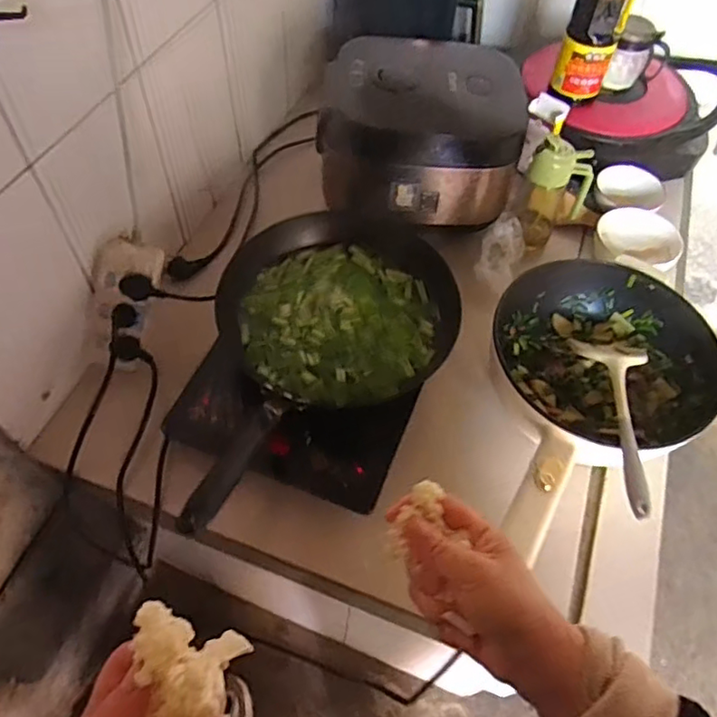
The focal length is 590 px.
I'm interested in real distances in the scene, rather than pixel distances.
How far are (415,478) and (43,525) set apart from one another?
0.548m

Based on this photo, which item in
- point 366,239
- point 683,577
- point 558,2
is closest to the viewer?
point 366,239

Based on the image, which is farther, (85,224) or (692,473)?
(692,473)

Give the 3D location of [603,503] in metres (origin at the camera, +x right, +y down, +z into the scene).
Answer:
(0.311, 0.185, 0.754)

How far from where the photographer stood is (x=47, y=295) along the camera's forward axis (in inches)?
27.89

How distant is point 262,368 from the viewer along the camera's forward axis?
720mm

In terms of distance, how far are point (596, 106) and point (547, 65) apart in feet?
0.365

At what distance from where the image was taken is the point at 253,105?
1036 millimetres

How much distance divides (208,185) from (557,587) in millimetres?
784

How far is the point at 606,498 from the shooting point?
0.754 m

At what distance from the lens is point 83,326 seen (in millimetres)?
774

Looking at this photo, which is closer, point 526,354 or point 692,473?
point 526,354

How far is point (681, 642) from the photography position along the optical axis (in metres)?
1.266

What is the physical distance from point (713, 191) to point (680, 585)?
91.1 centimetres

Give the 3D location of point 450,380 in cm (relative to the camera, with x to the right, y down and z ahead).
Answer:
(14.1, 3.4, 90.7)

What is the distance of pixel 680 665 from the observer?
1.243 meters

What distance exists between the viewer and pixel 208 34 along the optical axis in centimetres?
84.6

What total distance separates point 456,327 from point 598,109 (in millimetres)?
571

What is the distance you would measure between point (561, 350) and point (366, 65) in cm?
50.6

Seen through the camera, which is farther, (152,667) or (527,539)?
(527,539)

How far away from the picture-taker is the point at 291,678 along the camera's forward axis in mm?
1223

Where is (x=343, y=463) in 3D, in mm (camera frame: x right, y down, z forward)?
(-18, 128, 726)

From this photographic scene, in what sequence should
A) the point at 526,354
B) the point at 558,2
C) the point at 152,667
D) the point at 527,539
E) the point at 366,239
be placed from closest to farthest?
the point at 152,667 → the point at 527,539 → the point at 526,354 → the point at 366,239 → the point at 558,2
